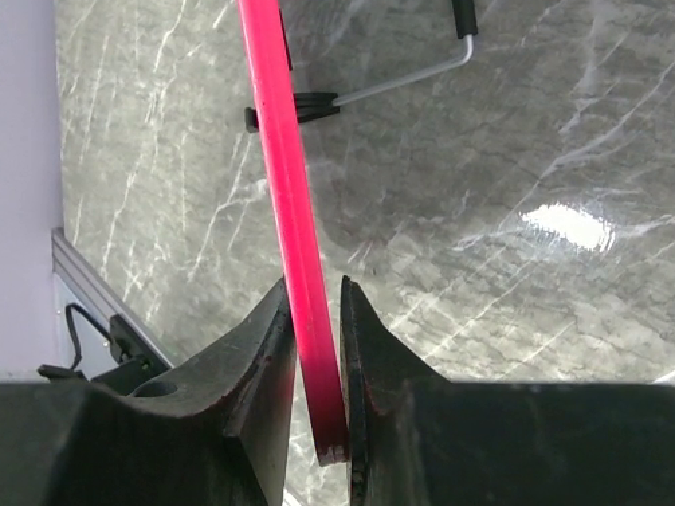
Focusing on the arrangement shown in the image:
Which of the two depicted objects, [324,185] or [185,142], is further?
[185,142]

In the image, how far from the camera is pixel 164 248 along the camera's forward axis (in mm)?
553

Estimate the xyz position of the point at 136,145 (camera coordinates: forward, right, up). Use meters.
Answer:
(0.539, -0.208, 0.111)

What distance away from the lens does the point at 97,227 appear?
2.177ft

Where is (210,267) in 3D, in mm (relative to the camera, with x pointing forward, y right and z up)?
(500, -120, -13)

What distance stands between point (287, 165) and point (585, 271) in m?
0.213

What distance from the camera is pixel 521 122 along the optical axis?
0.261 m

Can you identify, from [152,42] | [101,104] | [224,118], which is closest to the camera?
[224,118]

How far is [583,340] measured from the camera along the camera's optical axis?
0.271 meters

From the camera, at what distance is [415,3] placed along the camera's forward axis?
0.928ft

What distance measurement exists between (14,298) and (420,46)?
0.749 meters

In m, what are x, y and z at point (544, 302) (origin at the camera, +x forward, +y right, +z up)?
(0.280, 0.109, -0.026)

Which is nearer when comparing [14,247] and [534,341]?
[534,341]

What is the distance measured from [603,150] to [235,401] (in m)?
0.227

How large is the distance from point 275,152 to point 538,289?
0.731 ft

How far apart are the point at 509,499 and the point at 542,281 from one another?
0.266 m

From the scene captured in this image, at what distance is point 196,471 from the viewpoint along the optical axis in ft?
0.182

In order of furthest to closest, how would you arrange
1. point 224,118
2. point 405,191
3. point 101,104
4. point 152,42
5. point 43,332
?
point 43,332
point 101,104
point 152,42
point 224,118
point 405,191

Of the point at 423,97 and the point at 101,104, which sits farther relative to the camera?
the point at 101,104

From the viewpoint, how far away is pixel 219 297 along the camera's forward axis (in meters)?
0.502

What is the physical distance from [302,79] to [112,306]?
46.3 centimetres

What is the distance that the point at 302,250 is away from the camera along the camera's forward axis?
95 mm

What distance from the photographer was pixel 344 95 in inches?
13.11
